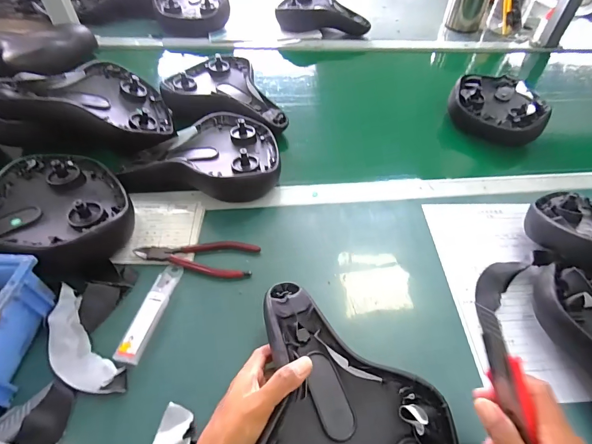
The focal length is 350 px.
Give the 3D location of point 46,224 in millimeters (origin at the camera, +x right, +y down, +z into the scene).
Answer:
(-307, 4, 457)

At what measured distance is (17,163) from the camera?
500 mm

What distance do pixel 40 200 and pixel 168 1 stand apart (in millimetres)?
711

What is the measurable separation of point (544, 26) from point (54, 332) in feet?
4.457

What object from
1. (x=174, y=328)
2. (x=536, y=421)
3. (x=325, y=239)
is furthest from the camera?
(x=325, y=239)

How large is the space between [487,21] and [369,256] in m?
0.998

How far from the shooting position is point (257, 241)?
0.500 m

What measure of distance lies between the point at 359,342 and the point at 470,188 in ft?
1.122

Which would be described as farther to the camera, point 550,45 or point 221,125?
point 550,45

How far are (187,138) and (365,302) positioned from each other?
38.1cm

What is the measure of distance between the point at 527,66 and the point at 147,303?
123.0cm

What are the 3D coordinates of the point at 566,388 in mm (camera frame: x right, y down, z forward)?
(312, 191, 377)

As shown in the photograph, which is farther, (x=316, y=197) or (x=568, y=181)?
(x=568, y=181)

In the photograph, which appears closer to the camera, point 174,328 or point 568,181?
point 174,328

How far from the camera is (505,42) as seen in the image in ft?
3.359

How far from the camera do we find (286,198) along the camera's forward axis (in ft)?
1.822

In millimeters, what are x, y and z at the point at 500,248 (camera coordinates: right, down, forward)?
(308, 40, 500)

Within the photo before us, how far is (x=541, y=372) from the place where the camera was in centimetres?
38.7

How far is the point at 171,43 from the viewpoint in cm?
93.2

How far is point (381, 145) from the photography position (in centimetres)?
139.7

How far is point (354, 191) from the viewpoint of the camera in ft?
1.871

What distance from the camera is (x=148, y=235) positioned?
0.504 meters

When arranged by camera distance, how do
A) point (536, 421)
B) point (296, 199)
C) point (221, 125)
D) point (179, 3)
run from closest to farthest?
point (536, 421) → point (296, 199) → point (221, 125) → point (179, 3)
